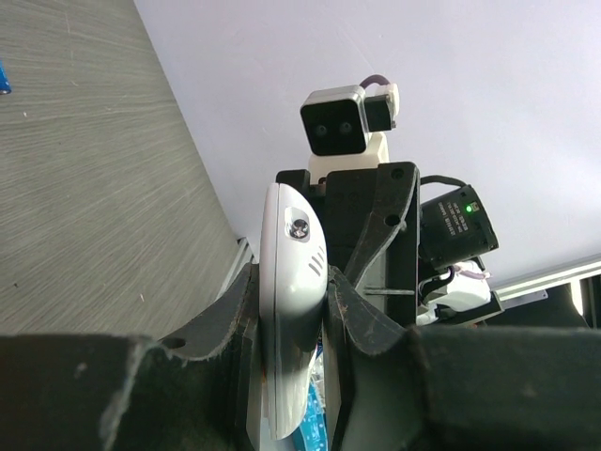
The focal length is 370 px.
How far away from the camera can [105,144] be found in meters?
0.40

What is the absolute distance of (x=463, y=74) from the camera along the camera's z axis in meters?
0.66

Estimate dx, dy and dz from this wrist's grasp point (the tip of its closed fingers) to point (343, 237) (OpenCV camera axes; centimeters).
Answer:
(2.9, -1.2, 8.2)

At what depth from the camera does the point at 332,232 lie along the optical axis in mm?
234

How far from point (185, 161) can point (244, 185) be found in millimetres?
147

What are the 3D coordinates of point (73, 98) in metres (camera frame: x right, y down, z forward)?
(-0.232, -0.132, 0.371)

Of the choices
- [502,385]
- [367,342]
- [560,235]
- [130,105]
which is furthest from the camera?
[560,235]

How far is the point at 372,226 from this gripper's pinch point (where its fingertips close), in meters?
0.07

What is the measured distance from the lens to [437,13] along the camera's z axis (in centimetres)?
62.8

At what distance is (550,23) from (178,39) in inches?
25.32

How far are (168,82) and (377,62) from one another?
0.37 metres

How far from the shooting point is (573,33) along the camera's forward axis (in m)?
0.63

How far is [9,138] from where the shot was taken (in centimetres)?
27.9

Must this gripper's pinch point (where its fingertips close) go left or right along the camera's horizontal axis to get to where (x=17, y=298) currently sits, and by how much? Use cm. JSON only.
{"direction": "left", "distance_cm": 18.8}

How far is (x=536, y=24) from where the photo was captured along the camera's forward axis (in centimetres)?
62.8

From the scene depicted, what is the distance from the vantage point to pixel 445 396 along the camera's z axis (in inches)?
1.25

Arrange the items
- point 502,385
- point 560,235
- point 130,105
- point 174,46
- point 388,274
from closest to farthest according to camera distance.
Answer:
point 502,385
point 388,274
point 130,105
point 174,46
point 560,235

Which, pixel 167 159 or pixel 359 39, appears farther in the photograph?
pixel 359 39

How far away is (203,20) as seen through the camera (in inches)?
24.76

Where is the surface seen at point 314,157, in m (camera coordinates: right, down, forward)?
(0.009, -0.051, 0.267)

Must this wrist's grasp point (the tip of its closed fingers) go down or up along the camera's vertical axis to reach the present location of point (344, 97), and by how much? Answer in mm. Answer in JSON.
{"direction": "up", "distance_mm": 101}

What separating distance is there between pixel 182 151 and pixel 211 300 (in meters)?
0.25

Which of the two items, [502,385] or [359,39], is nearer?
[502,385]

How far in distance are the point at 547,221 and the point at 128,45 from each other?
83.9 centimetres

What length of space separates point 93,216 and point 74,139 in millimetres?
78

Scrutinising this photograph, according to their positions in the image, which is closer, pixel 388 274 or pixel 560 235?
pixel 388 274

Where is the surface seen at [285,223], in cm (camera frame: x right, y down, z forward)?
(-0.4, -0.1, 10.3)
